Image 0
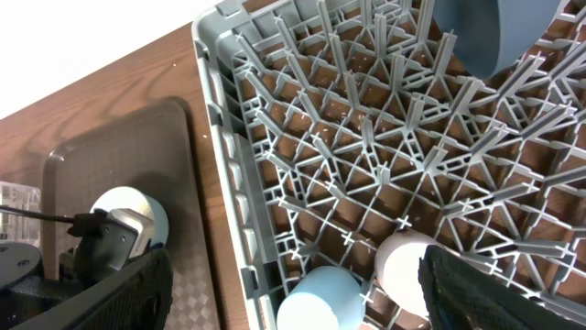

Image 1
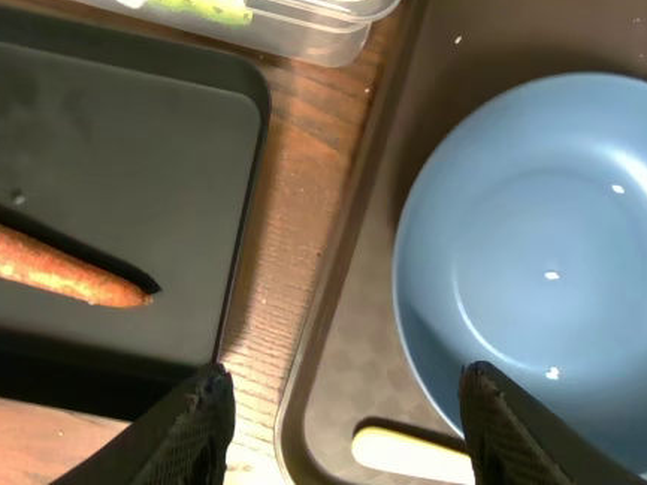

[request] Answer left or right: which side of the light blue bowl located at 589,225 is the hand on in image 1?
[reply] Left.
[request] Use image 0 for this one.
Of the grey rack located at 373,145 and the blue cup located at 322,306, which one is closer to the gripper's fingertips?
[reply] The blue cup.
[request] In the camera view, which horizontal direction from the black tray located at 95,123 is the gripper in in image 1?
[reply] Right.
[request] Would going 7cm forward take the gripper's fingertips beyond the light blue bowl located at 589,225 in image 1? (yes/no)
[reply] No.
